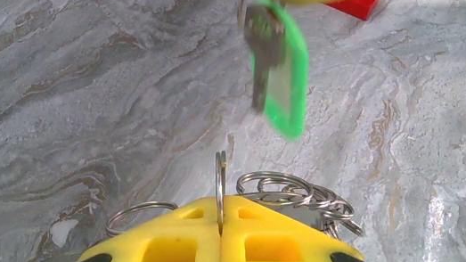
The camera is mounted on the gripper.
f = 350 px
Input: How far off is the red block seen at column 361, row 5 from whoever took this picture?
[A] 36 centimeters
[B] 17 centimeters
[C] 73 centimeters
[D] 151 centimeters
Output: A
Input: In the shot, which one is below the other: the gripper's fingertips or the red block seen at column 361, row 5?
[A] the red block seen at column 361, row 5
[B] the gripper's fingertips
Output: B
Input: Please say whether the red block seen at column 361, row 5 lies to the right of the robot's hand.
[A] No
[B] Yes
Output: B
